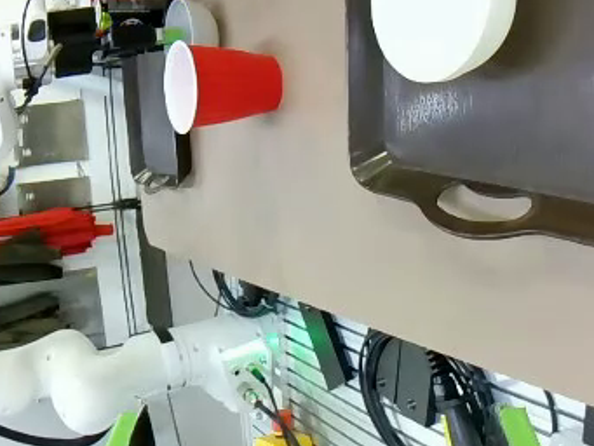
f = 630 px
camera depth of the point at <75, 208>	437.5 cm
the point at <46, 310> camera range	428.8 cm
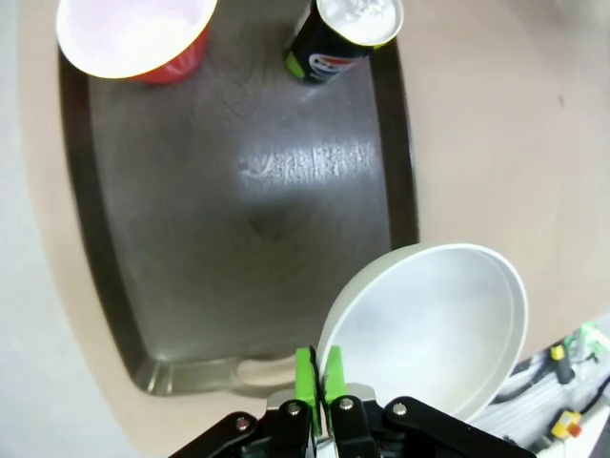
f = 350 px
camera depth of the point at <556, 309>	40.1 cm
the point at <212, 351> camera range	31.3 cm
